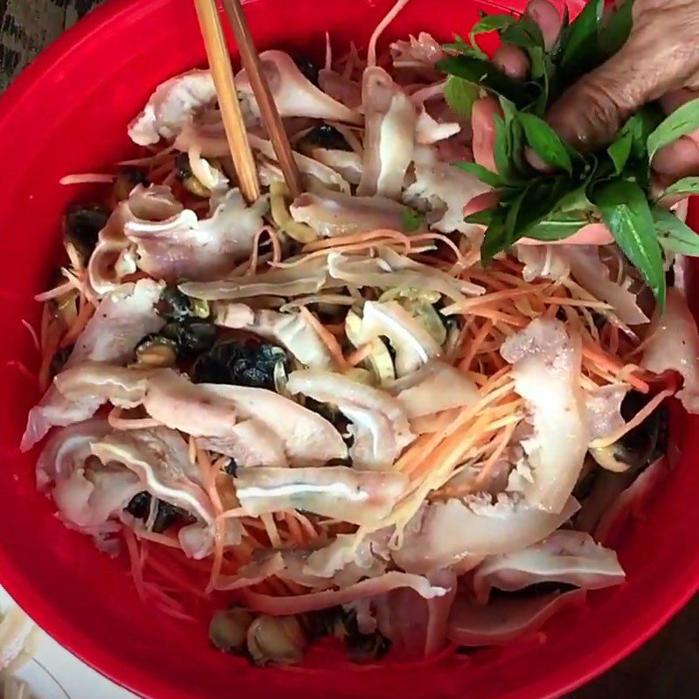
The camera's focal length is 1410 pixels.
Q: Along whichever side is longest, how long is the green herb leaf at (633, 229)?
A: About 45 millimeters.
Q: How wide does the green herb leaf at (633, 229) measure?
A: About 14 millimeters.
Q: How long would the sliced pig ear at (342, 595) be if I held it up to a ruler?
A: About 77 millimeters.
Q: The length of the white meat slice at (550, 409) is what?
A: About 72 millimeters.
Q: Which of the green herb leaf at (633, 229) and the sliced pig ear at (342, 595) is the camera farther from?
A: The sliced pig ear.
